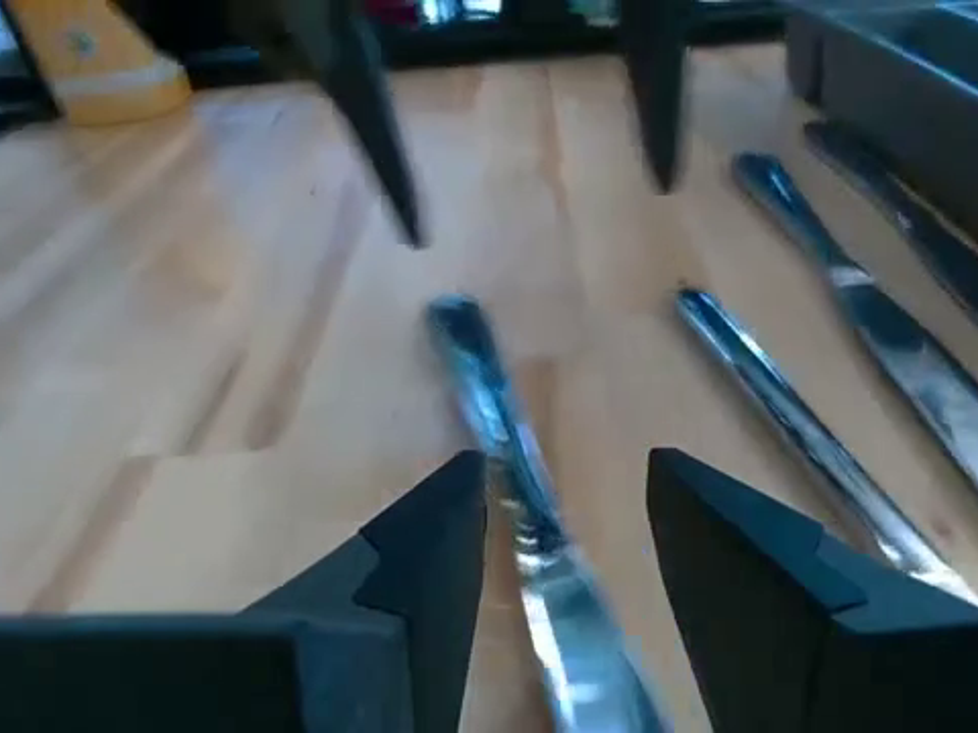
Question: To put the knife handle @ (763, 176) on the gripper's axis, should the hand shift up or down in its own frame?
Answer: up

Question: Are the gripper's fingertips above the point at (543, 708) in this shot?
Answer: yes

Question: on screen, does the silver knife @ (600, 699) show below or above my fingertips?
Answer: below

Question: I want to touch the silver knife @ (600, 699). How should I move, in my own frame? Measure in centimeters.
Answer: right 0.5 cm / down 4.0 cm / back 0.7 cm

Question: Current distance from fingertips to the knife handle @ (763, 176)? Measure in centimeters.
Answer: 22.0 cm

